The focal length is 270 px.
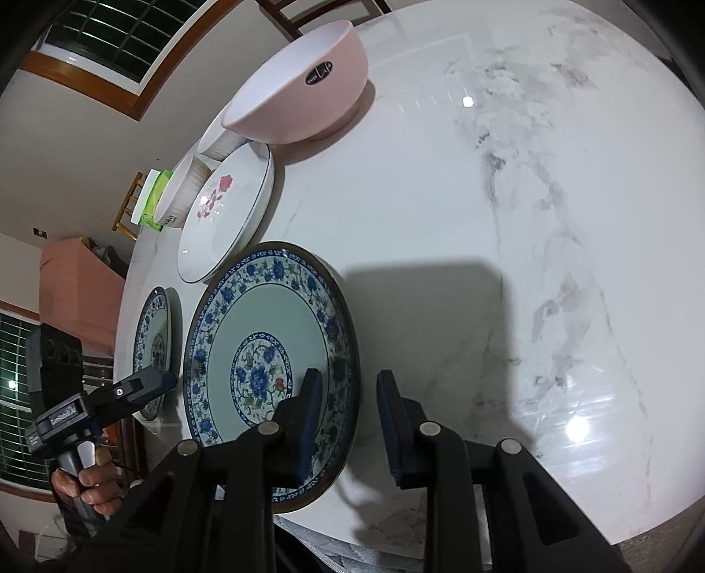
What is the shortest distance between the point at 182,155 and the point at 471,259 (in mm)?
1594

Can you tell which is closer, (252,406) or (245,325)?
(252,406)

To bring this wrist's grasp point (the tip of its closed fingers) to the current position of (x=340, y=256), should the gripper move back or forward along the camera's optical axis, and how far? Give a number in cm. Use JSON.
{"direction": "forward", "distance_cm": 5.0}

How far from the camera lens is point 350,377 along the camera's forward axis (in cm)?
12.9

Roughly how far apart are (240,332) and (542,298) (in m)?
0.21

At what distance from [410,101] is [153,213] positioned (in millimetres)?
548

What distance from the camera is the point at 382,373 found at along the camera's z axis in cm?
11.1

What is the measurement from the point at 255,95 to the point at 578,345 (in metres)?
0.34

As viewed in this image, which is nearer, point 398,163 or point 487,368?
point 487,368

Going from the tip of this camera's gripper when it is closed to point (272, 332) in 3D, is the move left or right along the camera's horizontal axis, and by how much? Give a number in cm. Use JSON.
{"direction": "left", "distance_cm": 5.5}

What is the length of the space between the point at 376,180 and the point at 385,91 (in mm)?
122

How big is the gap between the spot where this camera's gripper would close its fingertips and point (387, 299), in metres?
0.05

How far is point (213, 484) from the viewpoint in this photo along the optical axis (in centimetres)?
6.2

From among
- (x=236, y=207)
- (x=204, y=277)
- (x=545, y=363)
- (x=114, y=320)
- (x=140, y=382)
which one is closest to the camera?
(x=545, y=363)

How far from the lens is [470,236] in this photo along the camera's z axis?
13.3 centimetres

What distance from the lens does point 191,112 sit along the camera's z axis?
876mm

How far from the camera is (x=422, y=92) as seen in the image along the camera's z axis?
176 millimetres

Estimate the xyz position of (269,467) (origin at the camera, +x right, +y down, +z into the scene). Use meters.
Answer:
(-0.023, 0.047, 0.066)

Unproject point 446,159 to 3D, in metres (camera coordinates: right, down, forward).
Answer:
(0.065, -0.096, 0.151)

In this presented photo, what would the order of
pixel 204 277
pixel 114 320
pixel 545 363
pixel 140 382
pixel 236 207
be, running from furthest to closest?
pixel 114 320 → pixel 236 207 → pixel 204 277 → pixel 140 382 → pixel 545 363

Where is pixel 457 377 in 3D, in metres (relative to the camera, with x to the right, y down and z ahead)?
(0.054, 0.035, 0.122)

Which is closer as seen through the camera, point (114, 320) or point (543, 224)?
point (543, 224)

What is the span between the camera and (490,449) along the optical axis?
0.07m

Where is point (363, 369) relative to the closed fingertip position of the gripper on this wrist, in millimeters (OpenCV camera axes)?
(8, 0, 22)

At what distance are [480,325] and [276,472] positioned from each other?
4.29 inches

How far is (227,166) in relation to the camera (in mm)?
285

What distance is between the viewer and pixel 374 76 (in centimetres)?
21.9
